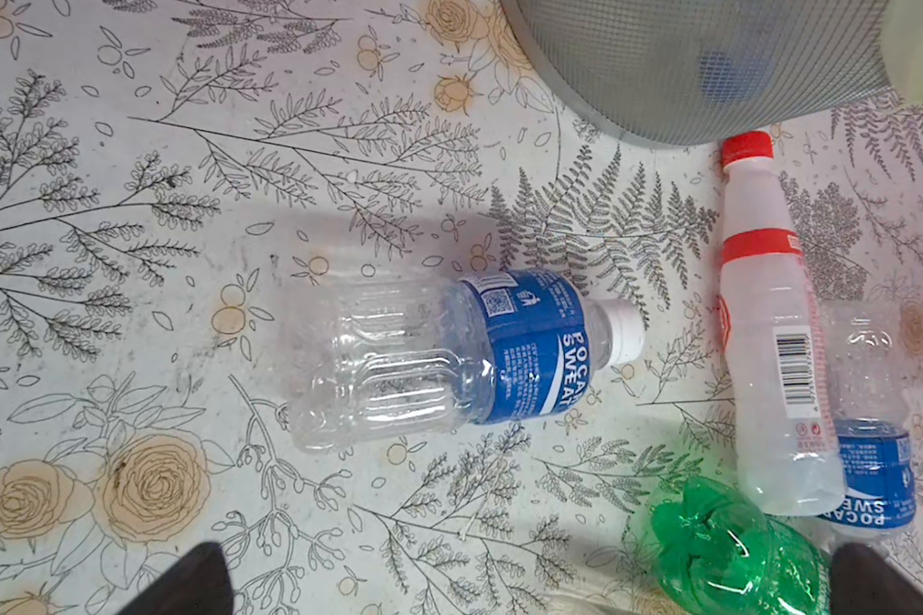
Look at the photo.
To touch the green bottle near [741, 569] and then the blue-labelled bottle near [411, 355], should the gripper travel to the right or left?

Left.

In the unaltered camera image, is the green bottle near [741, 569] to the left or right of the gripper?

Right.

